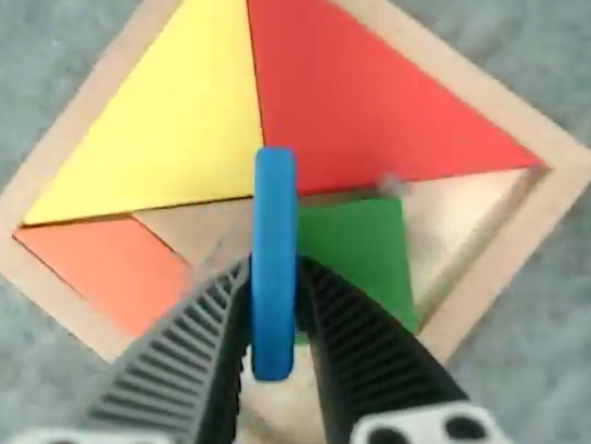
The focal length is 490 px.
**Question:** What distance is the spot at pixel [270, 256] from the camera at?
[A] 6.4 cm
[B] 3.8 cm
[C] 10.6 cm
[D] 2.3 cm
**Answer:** [C]

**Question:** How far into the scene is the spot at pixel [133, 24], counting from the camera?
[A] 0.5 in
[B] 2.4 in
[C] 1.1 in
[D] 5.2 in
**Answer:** [D]

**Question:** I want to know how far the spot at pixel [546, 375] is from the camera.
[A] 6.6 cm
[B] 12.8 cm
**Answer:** [B]

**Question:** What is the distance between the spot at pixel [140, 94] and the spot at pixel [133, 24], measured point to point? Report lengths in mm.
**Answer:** 19 mm

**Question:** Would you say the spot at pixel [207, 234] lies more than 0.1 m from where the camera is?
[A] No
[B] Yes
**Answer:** [B]

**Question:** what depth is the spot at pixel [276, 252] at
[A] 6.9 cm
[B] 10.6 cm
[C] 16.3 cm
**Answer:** [B]

